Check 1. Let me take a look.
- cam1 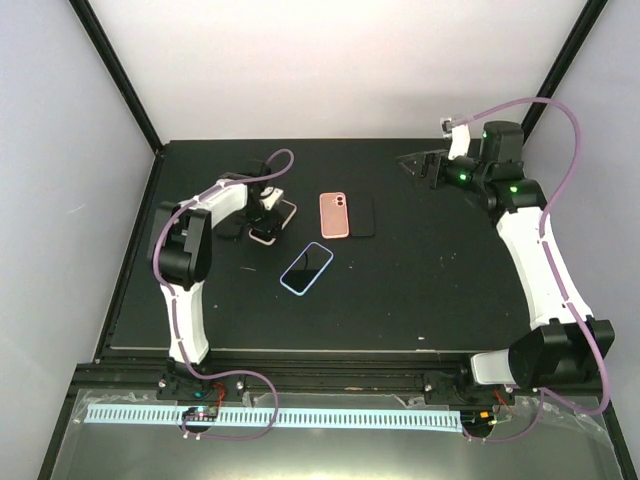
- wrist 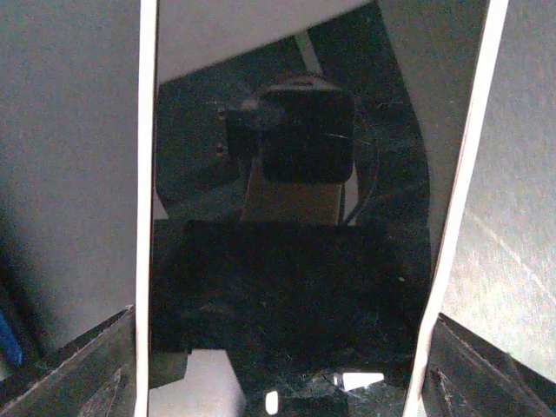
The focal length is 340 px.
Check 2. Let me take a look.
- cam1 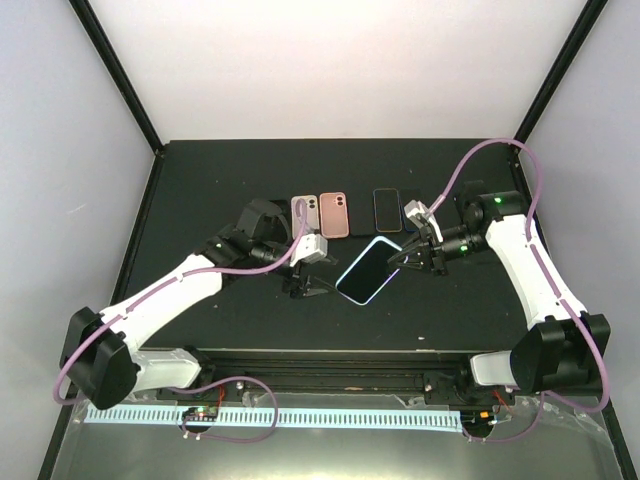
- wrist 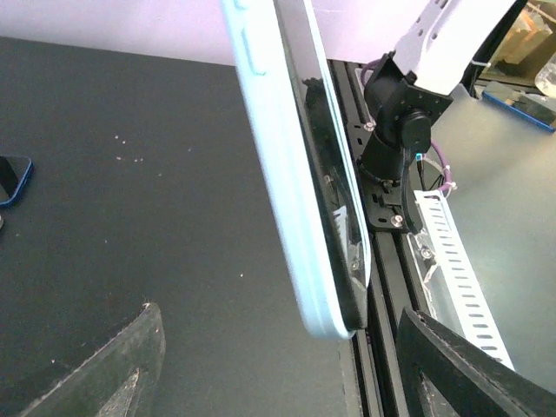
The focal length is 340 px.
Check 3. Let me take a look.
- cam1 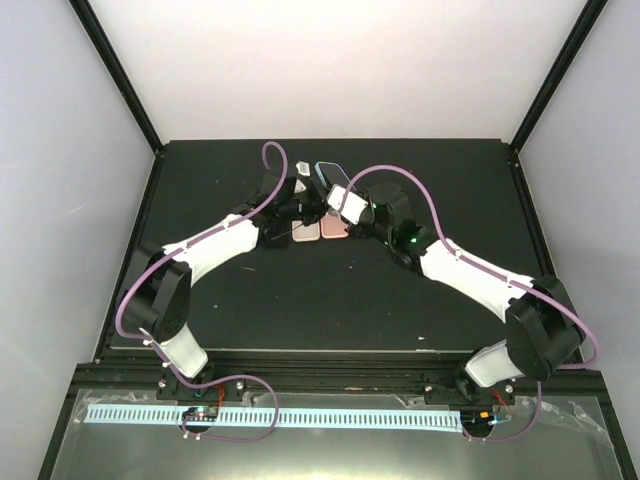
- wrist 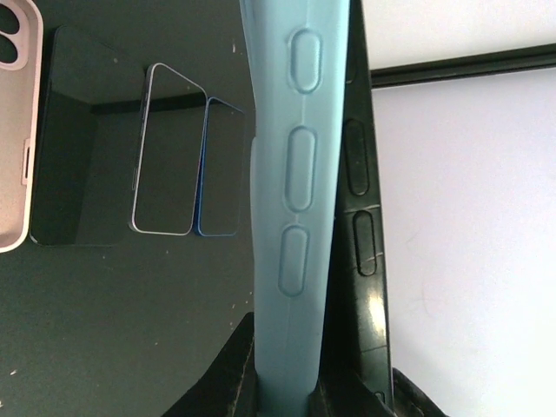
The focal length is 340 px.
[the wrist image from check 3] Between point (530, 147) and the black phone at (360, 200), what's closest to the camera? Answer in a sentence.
The nearer one is the black phone at (360, 200).

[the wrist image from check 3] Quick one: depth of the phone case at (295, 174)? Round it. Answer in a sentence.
The depth is 5 cm.

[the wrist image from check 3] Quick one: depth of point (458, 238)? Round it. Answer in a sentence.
The camera is 60 cm from point (458, 238).

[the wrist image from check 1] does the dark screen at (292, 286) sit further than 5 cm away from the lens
yes

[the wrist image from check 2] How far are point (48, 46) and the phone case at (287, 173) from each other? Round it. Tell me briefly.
Somewhere around 65 cm.

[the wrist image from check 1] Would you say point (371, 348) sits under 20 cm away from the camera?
yes

